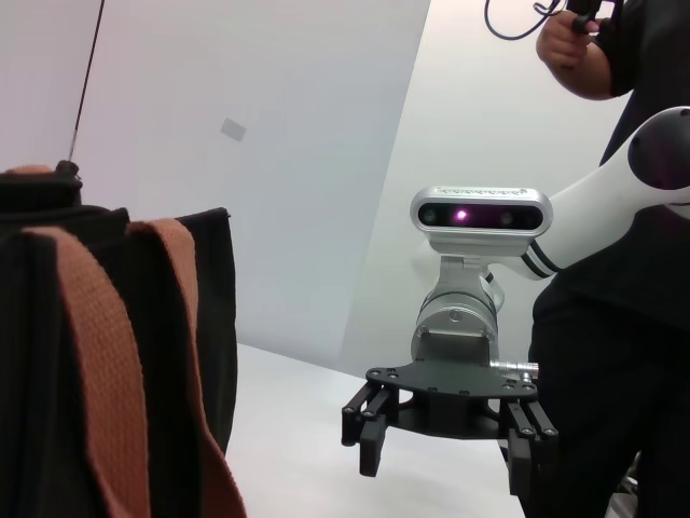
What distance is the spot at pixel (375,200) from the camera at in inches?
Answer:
32.8 inches
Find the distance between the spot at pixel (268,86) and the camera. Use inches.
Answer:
32.5 inches
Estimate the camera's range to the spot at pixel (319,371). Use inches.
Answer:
31.4 inches
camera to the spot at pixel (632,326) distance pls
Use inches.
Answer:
32.8 inches
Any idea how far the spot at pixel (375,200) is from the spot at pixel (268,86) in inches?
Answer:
7.7 inches
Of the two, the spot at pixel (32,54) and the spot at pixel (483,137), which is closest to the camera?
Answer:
the spot at pixel (32,54)
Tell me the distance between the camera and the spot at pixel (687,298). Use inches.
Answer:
30.1 inches
